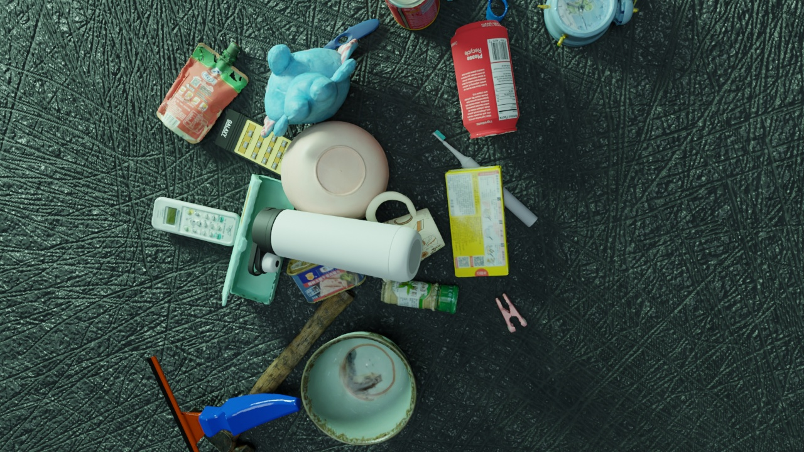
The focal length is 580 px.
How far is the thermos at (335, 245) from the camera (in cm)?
75.0
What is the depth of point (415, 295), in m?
0.807
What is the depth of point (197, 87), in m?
0.807
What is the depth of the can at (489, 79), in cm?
76.2
